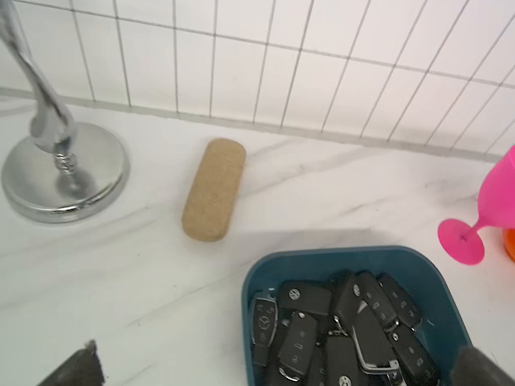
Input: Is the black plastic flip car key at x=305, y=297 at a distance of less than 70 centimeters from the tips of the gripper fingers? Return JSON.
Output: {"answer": true}
